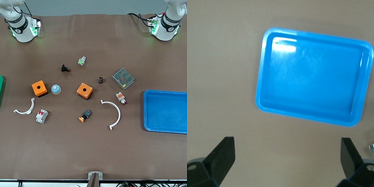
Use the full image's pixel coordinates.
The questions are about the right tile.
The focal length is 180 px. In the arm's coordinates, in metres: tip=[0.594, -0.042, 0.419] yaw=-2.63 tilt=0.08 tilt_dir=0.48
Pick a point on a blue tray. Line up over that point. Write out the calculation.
Blue tray: at (268, 100)
Going straight down, the gripper lands at: (306, 87)
Gap right in the image ≈ -0.125 m
Gap up in the image ≈ -0.045 m
Image right, in the arm's axes = (cos(yaw), sin(yaw)) = (cos(-2.63), sin(-2.63)) = (-0.872, -0.490)
Image up, in the arm's axes = (-sin(yaw), cos(yaw)) = (0.490, -0.872)
Move = gap right × image right + gap up × image up = -0.125 × (-0.872, -0.490) + (-0.045) × (0.490, -0.872) = (0.087, 0.100) m
Target = tip + move = (0.594, -0.042) + (0.087, 0.100) = (0.681, 0.058) m
Distance to move = √(0.087² + 0.100²) = 0.133 m
Lined up before the move (within 0.02 m)? 0.133 ≥ 0.02, so no
